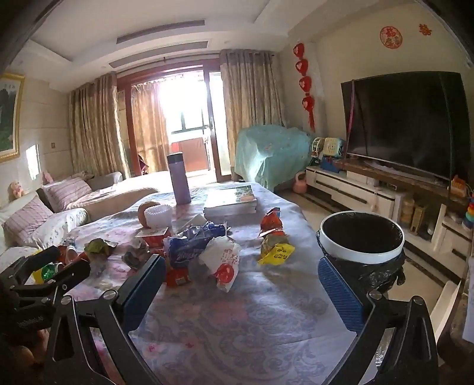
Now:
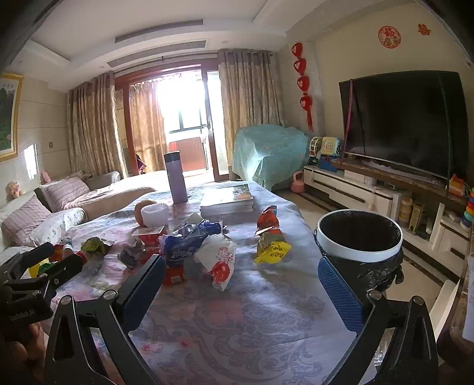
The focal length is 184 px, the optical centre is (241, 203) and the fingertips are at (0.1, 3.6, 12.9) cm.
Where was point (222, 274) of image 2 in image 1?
[226, 275]
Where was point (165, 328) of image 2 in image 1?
[171, 329]
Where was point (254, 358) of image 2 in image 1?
[258, 358]
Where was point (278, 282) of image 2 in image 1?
[282, 284]
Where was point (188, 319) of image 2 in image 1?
[193, 320]
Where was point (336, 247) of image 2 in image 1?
[339, 249]
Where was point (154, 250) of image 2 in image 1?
[159, 251]
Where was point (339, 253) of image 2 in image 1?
[342, 255]
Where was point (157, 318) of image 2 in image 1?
[162, 319]
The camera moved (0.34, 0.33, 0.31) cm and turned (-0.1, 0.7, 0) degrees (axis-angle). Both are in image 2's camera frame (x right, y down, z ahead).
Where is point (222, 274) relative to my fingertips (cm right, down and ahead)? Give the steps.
Match in image 1: (226, 275)
Lens distortion: small
Without the rotation = (226, 275) rotated by (0.1, -0.7, 0) degrees = (224, 275)
Parallax in x = 224 - 222 = 2 px, too small to triangulate
Depth by eye ≈ 24.0 cm
Right of the camera ≈ -2.6 cm
Down from the camera ≈ 9.8 cm
Offset = (right, down, depth) - fingertips = (-2.6, 9.8, 24.0) - (0.1, 3.6, 12.9) = (-2.7, 6.2, 11.1) cm
Between the fingers? no
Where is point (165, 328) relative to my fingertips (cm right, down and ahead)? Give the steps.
Match in image 1: (171, 329)
Lens distortion: too large to triangulate
Depth by eye ≈ 18.2 cm
Right of the camera ≈ -9.8 cm
Down from the camera ≈ 16.2 cm
Offset = (right, down, depth) - fingertips = (-9.8, 16.2, 18.2) - (0.1, 3.6, 12.9) = (-9.9, 12.6, 5.3) cm
Between the fingers? no
